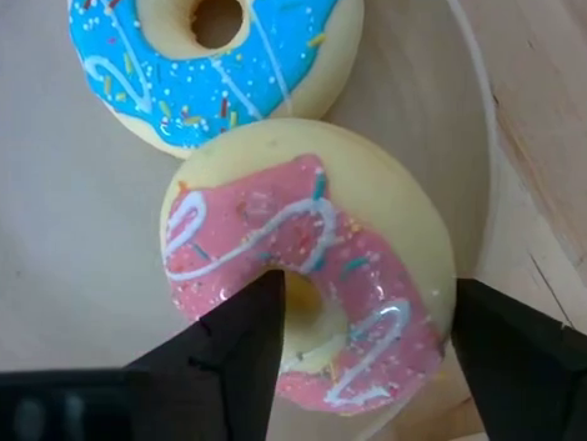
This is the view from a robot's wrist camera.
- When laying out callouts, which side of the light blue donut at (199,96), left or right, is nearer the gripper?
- right
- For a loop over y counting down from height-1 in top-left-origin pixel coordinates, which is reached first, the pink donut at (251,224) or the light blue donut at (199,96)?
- the pink donut
